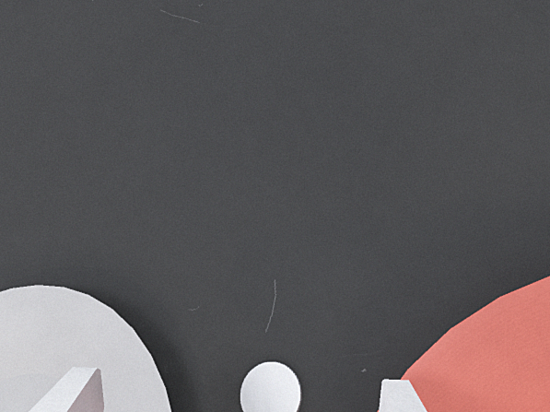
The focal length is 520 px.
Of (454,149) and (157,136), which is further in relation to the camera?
(157,136)

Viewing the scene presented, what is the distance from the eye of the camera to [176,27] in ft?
0.84

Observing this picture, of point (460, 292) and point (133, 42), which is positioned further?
point (133, 42)

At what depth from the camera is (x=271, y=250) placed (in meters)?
0.19

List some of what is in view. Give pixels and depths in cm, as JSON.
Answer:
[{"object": "coin", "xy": [271, 394], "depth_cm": 16.9}]

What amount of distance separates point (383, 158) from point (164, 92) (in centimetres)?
11.0

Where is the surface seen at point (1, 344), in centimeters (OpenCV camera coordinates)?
(-10.5, 5.3, 20.0)

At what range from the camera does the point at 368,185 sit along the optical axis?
0.626ft

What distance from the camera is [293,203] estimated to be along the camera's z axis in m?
0.20

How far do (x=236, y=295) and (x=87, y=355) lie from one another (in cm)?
5.7

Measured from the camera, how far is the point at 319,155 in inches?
7.97

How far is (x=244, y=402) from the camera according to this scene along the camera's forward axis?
0.560ft

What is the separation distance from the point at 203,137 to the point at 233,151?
0.68 inches

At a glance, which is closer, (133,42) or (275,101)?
(275,101)

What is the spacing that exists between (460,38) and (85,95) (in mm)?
176

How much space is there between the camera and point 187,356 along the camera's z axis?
0.19m

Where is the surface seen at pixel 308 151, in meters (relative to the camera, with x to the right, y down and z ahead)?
(0.013, -0.021, 0.205)

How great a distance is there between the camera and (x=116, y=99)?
250mm
